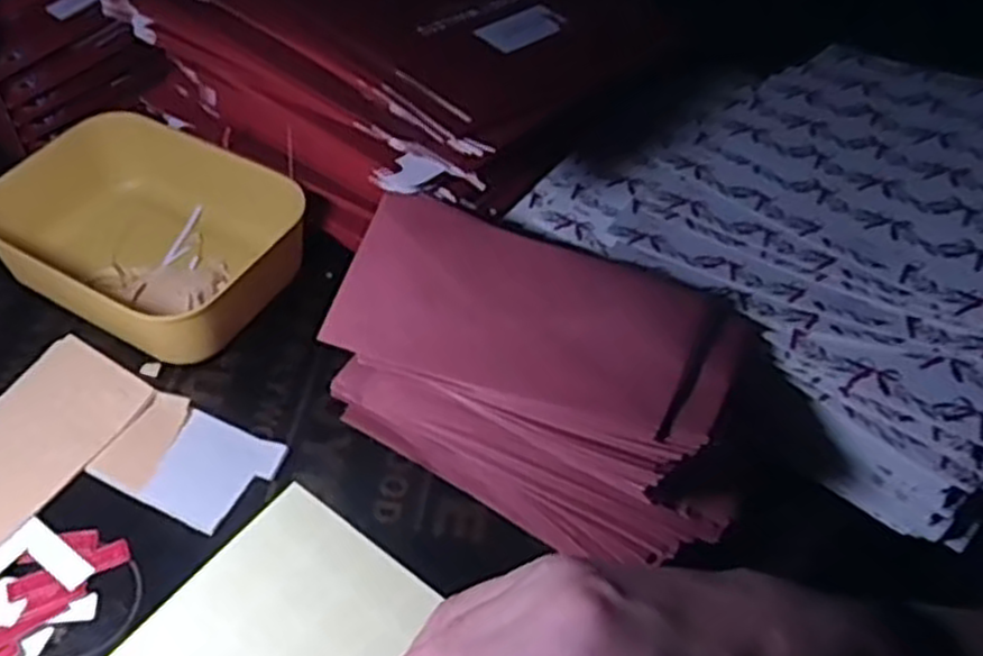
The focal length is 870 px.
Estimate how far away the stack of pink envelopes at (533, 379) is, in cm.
46.1
